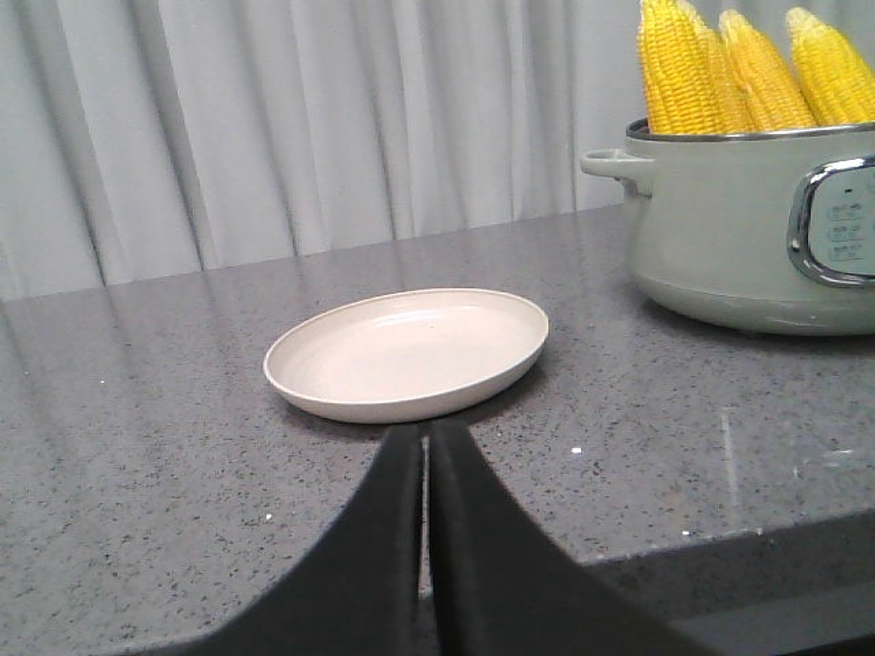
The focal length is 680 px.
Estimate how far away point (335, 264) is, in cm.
82.2
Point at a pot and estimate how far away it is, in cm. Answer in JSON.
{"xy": [755, 228], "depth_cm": 40.8}
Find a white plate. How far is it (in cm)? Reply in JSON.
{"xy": [408, 356], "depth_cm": 49.5}
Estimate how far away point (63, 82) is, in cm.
81.6
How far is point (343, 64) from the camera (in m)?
0.825
